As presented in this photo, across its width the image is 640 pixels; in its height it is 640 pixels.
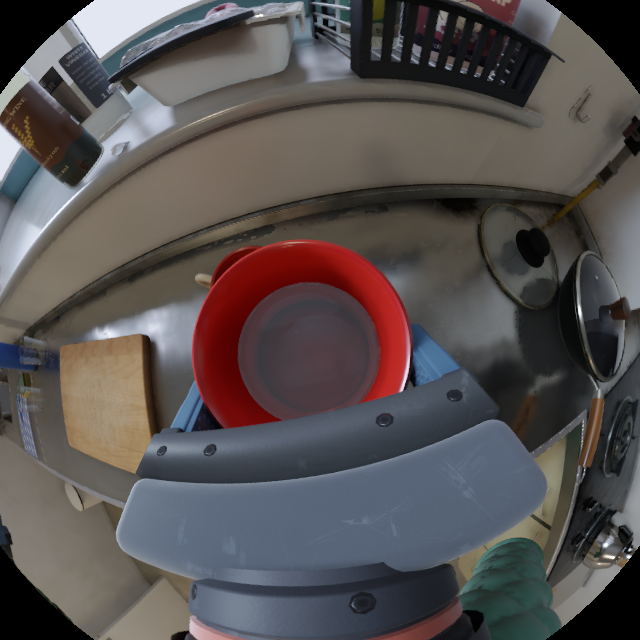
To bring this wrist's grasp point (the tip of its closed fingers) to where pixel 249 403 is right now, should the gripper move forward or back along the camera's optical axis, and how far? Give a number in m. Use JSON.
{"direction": "back", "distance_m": 0.022}

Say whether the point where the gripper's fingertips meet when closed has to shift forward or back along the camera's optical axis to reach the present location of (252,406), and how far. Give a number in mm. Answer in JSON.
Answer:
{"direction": "back", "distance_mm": 22}

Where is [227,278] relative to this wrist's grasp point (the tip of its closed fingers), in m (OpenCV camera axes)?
(-0.037, -0.035, -0.040)

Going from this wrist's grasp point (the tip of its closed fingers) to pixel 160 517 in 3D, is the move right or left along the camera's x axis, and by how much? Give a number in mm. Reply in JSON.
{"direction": "left", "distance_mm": 31}

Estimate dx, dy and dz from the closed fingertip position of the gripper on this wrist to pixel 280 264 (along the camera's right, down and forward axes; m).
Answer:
(-0.012, -0.044, -0.028)

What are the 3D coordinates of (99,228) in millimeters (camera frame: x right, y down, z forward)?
(-324, -135, 220)

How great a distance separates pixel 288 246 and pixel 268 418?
97mm

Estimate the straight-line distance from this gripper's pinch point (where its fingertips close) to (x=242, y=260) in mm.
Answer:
67

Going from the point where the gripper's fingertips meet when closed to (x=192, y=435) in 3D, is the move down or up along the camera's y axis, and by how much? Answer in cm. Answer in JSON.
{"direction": "down", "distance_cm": 2.3}

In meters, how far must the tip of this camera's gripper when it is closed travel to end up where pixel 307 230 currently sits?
0.237

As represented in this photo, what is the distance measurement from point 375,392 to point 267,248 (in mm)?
93

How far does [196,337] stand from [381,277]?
9.4cm

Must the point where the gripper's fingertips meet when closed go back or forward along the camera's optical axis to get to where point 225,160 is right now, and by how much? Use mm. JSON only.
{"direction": "forward", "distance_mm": 58}

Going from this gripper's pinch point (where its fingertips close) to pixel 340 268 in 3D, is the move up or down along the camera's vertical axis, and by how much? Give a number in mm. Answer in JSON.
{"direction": "up", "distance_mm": 41}

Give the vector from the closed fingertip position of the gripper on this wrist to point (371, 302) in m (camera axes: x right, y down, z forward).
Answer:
(0.037, -0.024, -0.027)

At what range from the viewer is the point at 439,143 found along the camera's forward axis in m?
0.222

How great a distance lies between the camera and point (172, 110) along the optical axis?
142 millimetres

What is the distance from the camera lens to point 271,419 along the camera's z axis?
0.129 metres

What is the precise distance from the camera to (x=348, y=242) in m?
0.328

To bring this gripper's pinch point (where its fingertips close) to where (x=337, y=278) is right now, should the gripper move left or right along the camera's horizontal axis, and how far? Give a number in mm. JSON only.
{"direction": "right", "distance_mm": 20}
